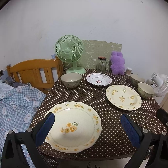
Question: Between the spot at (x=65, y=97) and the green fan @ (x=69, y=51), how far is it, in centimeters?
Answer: 30.0 centimeters

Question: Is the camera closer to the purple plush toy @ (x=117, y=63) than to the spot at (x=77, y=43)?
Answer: no

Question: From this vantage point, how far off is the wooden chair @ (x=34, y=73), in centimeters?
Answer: 80.4 centimeters

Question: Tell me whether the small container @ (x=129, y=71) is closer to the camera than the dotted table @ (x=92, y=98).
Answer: no

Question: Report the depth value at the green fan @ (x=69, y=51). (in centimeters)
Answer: 49.6 centimeters

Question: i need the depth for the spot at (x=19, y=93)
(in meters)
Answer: 0.648 meters

